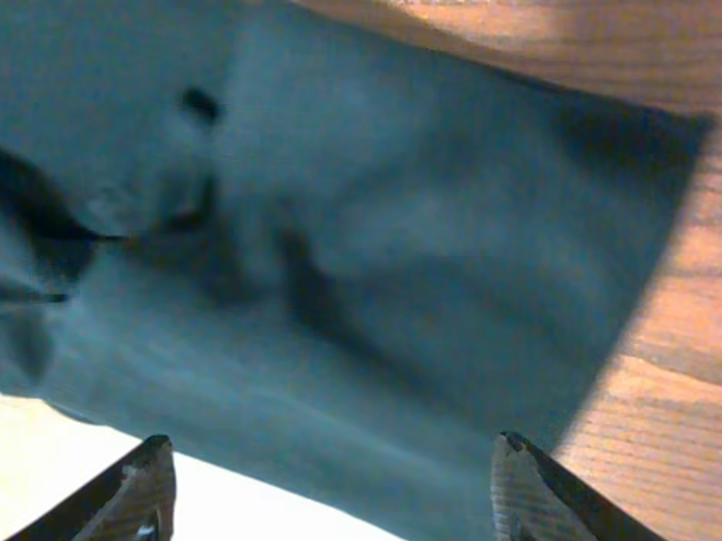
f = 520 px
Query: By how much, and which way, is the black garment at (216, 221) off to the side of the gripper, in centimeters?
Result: 4.7 cm to the left
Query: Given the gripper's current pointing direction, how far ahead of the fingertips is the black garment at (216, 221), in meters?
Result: approx. 0.130 m
